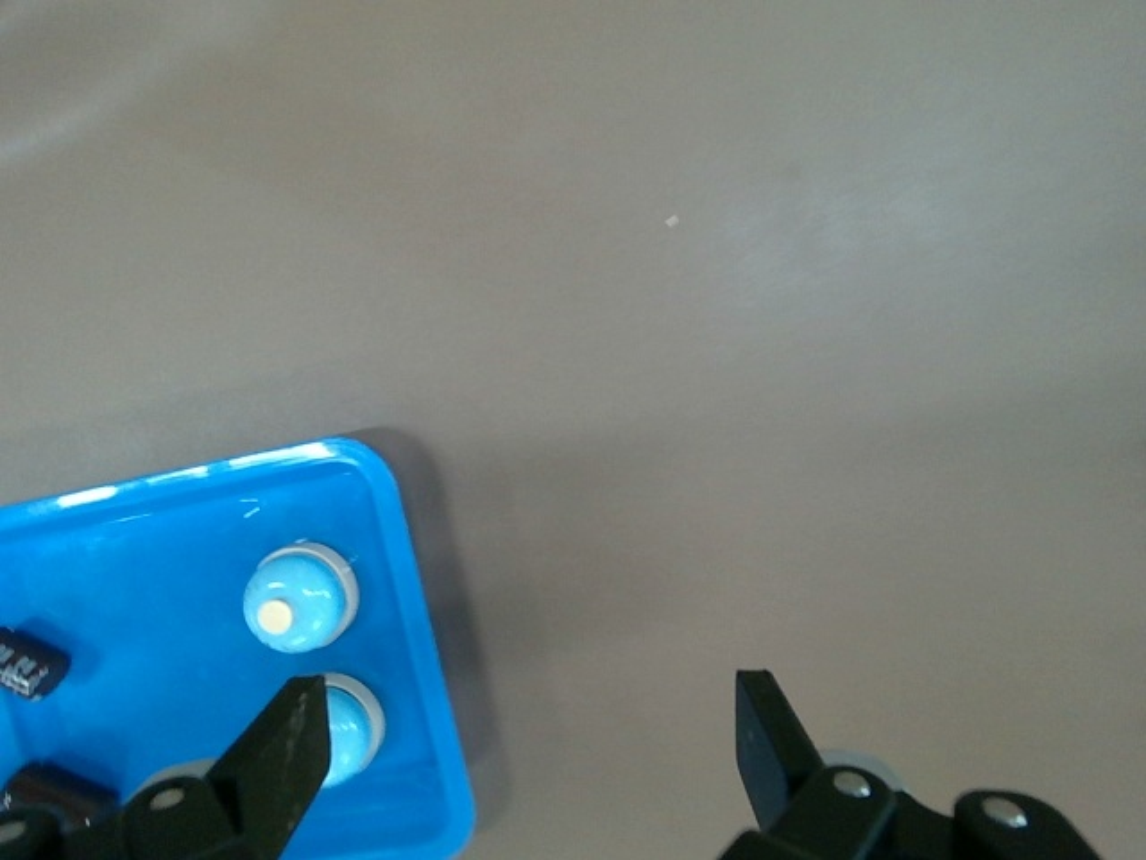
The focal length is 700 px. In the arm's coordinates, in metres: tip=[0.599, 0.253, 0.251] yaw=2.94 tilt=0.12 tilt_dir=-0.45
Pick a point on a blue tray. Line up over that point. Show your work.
Blue tray: at (129, 572)
Where the gripper would land: (603, 496)
Offset right in the picture ~ -0.303 m
Offset up in the picture ~ -0.050 m
Picture right, in the arm's axes = (cos(yaw), sin(yaw)) = (cos(2.94), sin(2.94)) = (-0.980, 0.200)
Picture up, in the arm's axes = (-sin(yaw), cos(yaw)) = (-0.200, -0.980)
Move = offset right * picture right + offset up * picture up = -0.303 * (-0.980, 0.200) + (-0.050) * (-0.200, -0.980) = (0.307, -0.012) m
Goal = tip + move = (0.599, 0.253) + (0.307, -0.012) = (0.906, 0.241) m
Length of the move = sqrt(0.307**2 + (-0.012)**2) = 0.307 m
Lined up before the move (within 0.02 m)? 0.307 >= 0.02, so no
